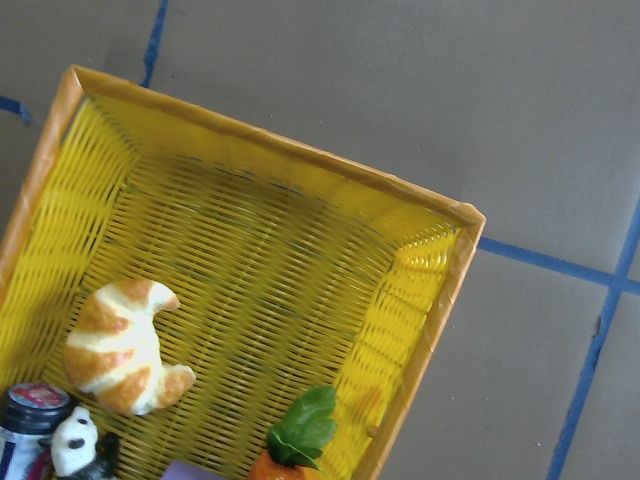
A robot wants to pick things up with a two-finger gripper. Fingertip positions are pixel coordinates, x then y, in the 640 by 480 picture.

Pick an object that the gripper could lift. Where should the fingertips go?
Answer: [[58, 336], [177, 326]]

